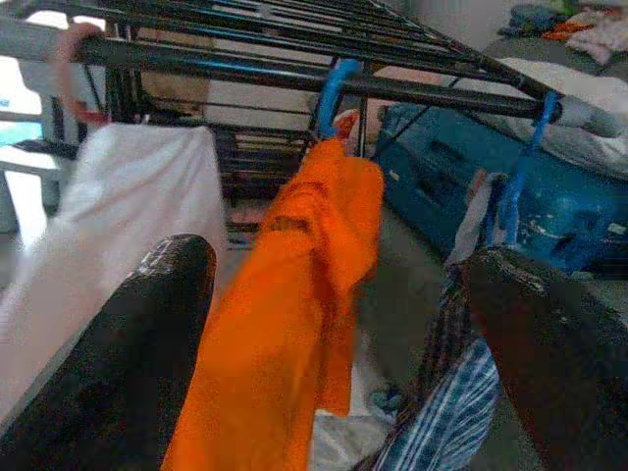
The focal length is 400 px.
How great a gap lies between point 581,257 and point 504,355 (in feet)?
2.56

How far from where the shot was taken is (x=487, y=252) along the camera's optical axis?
0.315 feet

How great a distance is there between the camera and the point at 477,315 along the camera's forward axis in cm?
9.5

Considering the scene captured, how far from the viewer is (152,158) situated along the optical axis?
1.110 ft

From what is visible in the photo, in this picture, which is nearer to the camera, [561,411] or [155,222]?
[561,411]

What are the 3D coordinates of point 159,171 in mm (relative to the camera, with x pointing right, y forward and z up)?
(-137, 343, 55)

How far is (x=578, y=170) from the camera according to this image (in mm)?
757

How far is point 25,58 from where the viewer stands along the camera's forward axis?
237mm

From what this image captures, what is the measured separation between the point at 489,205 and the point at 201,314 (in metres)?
0.43

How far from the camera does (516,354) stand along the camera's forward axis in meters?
0.08

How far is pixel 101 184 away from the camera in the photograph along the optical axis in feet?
1.00

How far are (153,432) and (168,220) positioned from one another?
30.3 centimetres

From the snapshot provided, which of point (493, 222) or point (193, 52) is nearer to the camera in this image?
point (193, 52)

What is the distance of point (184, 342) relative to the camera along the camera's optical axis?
0.08m

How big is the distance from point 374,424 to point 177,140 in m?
0.82

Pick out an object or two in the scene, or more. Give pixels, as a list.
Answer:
- pink hook (66,70)

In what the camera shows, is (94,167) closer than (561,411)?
No

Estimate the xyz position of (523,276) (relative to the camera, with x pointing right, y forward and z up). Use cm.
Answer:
(4.1, 8.0, -0.8)
